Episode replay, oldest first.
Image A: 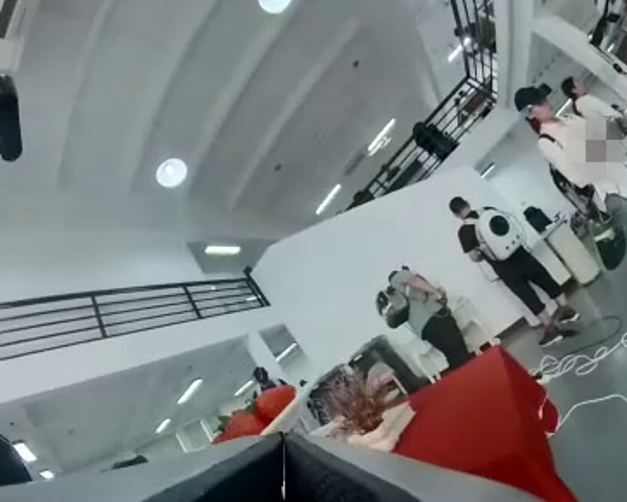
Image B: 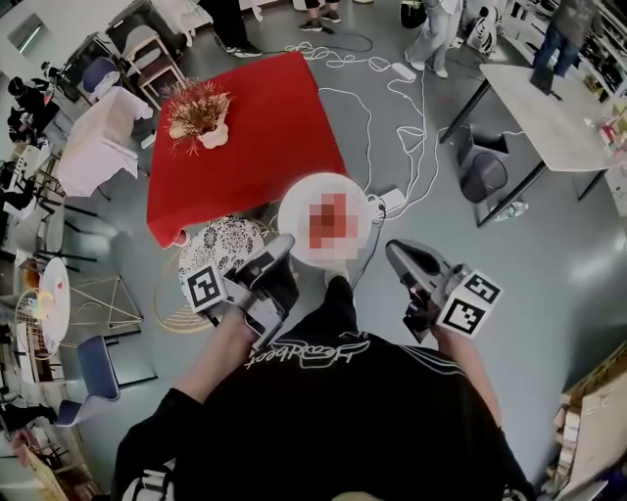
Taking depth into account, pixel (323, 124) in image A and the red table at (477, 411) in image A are seven hundred fifty-nine centimetres apart.
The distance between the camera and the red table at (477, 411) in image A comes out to fifty-one centimetres.
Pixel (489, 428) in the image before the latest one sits forty centimetres from the camera.
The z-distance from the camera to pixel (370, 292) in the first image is four hundred two centimetres.
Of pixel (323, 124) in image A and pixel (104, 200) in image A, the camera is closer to pixel (104, 200) in image A.
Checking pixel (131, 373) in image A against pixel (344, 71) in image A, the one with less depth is pixel (131, 373) in image A.
